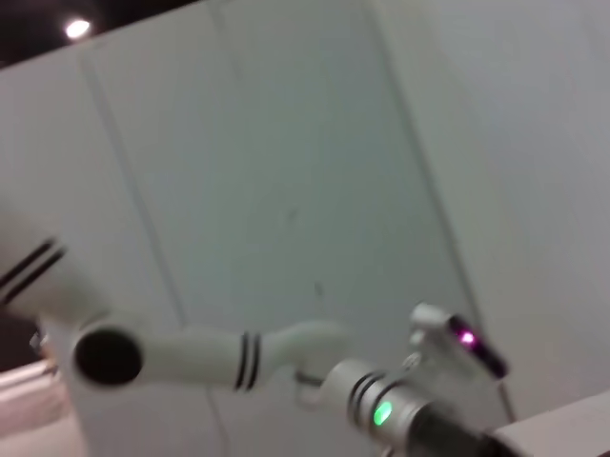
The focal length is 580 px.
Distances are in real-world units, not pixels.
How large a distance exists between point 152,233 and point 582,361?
40.11 inches

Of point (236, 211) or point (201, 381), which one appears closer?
point (201, 381)

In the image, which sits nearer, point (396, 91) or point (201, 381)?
point (201, 381)

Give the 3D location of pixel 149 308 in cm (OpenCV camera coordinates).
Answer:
(-41.2, 20.0, 147.3)

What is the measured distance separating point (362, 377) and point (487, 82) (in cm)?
64.4

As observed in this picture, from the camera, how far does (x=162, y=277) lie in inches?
57.92

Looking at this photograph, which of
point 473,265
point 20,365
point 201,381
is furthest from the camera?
point 20,365

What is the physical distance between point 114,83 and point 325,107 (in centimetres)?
54.6

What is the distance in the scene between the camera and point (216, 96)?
1.464m

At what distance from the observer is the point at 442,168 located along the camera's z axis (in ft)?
4.150

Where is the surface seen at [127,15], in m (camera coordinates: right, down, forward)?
(-1.283, -1.498, 4.059)

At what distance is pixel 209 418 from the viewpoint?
144.2 centimetres

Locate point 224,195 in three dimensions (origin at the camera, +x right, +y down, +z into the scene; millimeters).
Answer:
(-220, -88, 1457)

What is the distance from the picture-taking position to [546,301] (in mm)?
1004

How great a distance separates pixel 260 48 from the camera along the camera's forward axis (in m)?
1.455

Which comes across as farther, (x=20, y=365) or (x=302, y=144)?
(x=20, y=365)

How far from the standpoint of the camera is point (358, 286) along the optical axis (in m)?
1.414

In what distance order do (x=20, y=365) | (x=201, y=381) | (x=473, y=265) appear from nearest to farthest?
1. (x=201, y=381)
2. (x=473, y=265)
3. (x=20, y=365)

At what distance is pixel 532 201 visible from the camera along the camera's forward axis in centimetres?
93.4

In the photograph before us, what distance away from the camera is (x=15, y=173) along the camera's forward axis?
1.506m

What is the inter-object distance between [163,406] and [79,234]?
486 mm

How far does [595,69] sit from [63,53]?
51.10 inches

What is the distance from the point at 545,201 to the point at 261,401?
86.5 centimetres
